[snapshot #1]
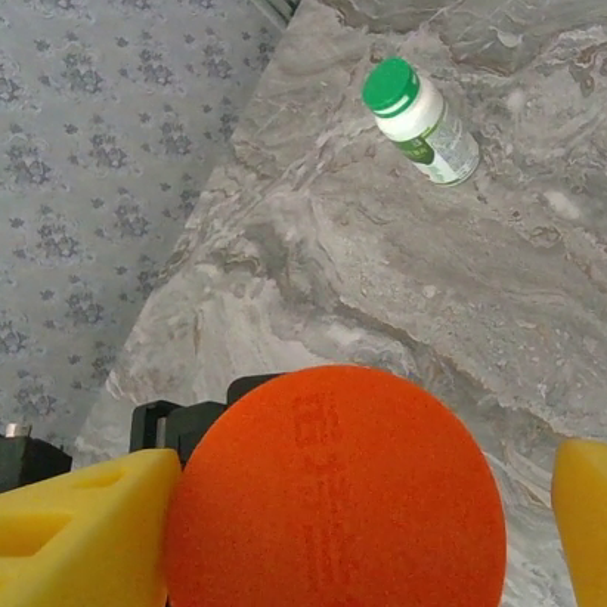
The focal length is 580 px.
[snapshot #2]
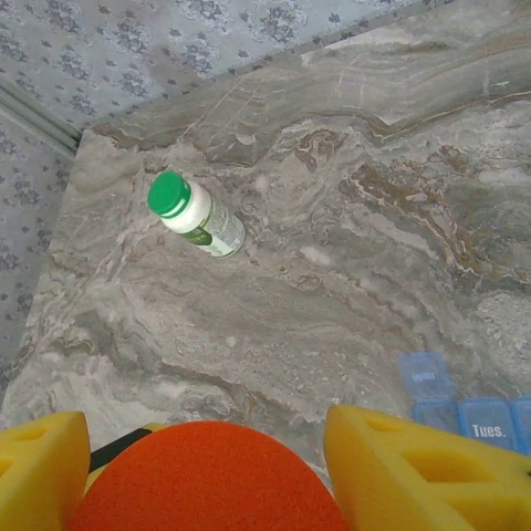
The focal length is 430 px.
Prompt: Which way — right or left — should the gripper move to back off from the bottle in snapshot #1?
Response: Left.

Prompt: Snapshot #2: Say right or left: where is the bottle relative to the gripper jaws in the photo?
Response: Left.

